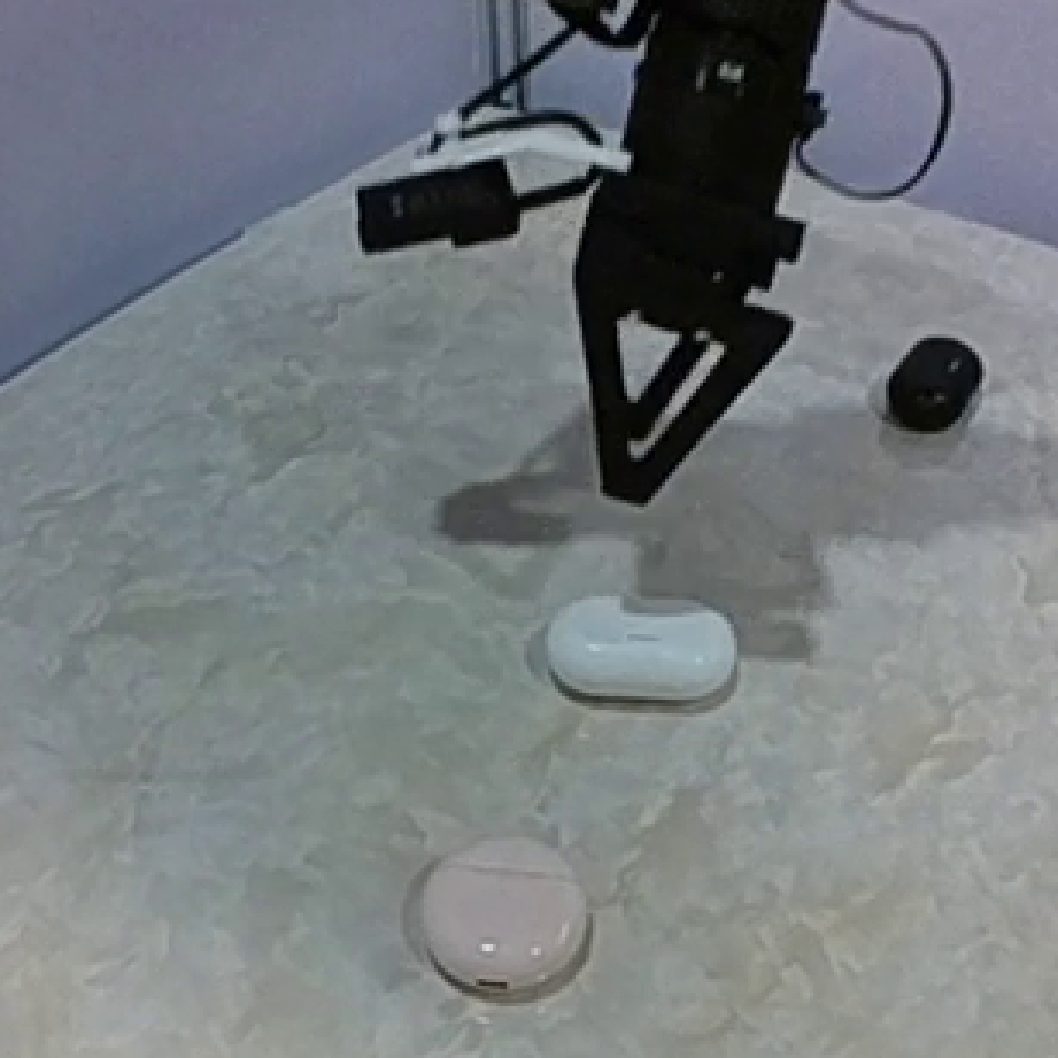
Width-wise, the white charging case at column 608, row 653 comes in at 34 millimeters.
